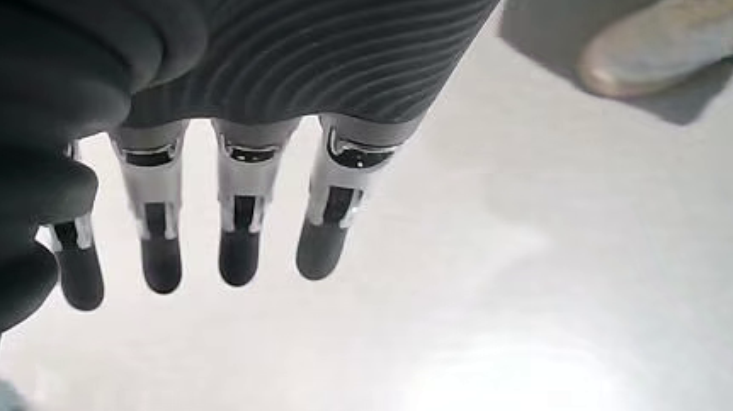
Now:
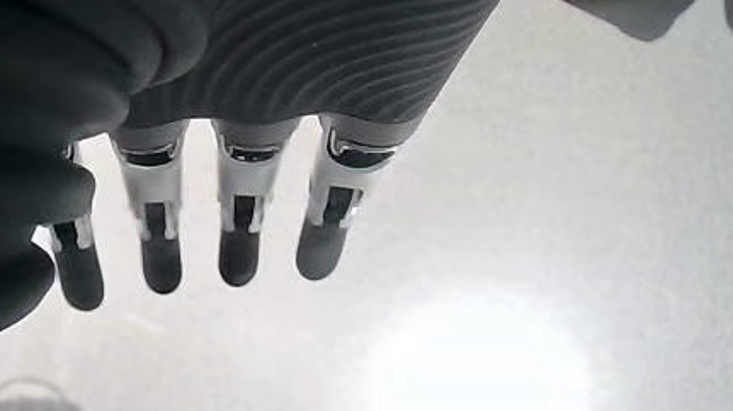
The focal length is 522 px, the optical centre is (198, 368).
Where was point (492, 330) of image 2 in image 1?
[552, 410]
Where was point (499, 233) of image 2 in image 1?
[552, 317]
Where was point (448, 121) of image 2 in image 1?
[495, 212]
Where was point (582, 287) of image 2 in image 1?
[639, 368]
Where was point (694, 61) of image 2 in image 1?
out of view
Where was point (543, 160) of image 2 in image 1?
[591, 246]
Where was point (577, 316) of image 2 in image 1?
[636, 396]
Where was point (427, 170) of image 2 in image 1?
[477, 258]
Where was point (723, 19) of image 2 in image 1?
out of view
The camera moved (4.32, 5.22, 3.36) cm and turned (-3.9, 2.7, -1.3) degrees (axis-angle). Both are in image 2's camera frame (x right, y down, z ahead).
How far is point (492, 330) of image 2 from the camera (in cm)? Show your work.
Same point in image 1: (552, 410)
Lens distortion: small
Corrected for the turn = (552, 410) rotated by (3.9, -2.7, 1.3) degrees = (515, 381)
Shift in y = 381 - 330 = 51 px
Pixels from centre = 381 - 368 = 13 px
Depth = (focal length · move down - pixels from centre · move ahead) / shift = (522 · 5.22 - 13 · 3.36) / 51 = (2724.84 - 43.68) / 51 = 2681.16 / 51 = 52.6 cm
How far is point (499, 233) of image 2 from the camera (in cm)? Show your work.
Same point in image 1: (552, 317)
Lens distortion: small
Corrected for the turn = (552, 317) rotated by (3.9, -2.7, 1.3) degrees = (521, 291)
Shift in y = 291 - 233 = 58 px
Pixels from centre = 291 - 368 = -77 px
Depth = (focal length · move down - pixels from centre · move ahead) / shift = (522 · 5.22 - (-77) · 3.36) / 58 = (2724.84 - (-258.72)) / 58 = 2983.56 / 58 = 51.4 cm
